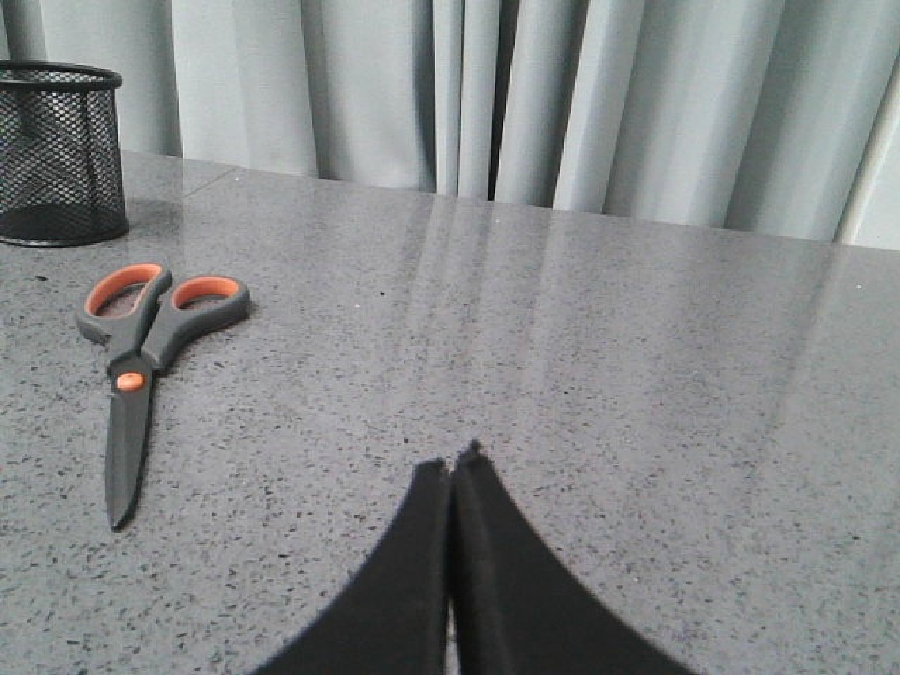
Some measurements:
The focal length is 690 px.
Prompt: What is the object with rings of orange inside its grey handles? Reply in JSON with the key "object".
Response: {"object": "scissors"}

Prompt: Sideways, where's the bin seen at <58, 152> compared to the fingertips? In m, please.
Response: Best guess: 0.231 m left.

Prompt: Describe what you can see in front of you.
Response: A speckled grey surface stretches back to a pale, folded curtain. On the left lie some scissors, with a black mesh container behind them that is partly out of view. The dark tips of a gripper reach in from the bottom edge.

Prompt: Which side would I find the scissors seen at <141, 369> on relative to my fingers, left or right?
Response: Easy: left.

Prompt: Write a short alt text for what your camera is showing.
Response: Scissors and a black mesh container on a speckled grey tabletop in front of a pale curtain.

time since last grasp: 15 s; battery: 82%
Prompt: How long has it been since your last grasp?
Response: It has been 15 seconds since my last grasp.

